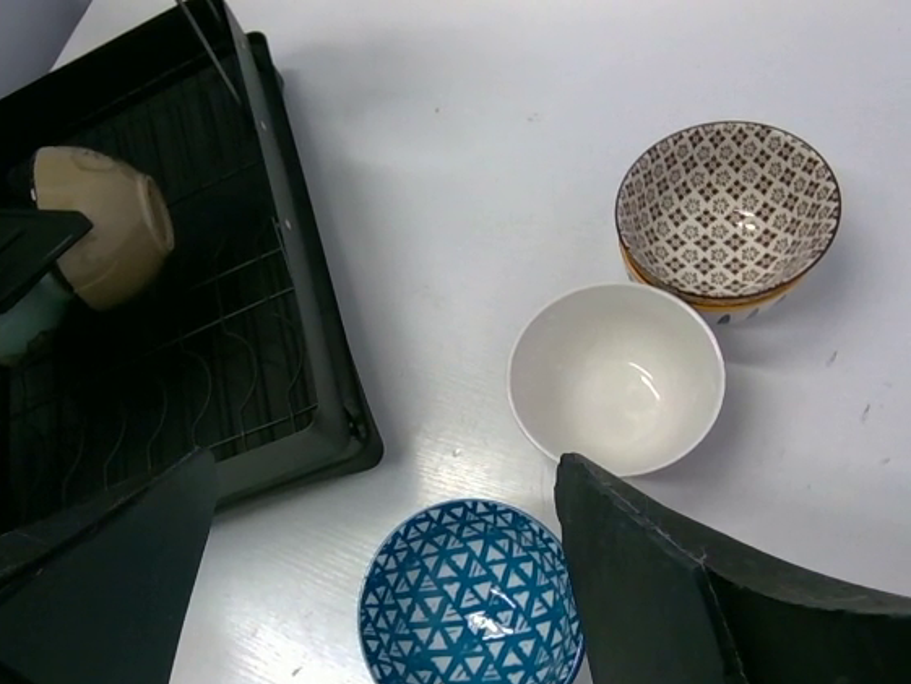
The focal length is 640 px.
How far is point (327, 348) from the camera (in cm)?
41.0
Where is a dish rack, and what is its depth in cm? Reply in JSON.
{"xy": [231, 364], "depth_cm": 47.6}
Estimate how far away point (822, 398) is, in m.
0.37
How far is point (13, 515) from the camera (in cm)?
47.7
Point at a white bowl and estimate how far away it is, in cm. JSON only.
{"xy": [616, 366], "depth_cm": 40.2}
